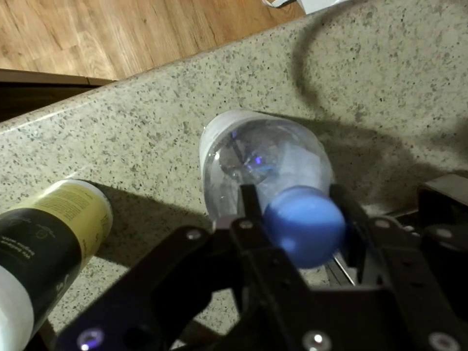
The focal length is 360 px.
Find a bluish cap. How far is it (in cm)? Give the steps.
Pixel: (303, 217)
Opposite edges: (276, 195), (333, 253)
Apparent size = √((333 − 276)² + (253 − 195)²) = 81 px
True size ≈ 3.3 cm
Depth = focal length × true size ÷ apparent size = 360 × 3.3 ÷ 81 = 14.7 cm
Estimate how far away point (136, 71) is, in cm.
118.1
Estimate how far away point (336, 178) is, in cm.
40.9
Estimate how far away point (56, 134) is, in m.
0.383
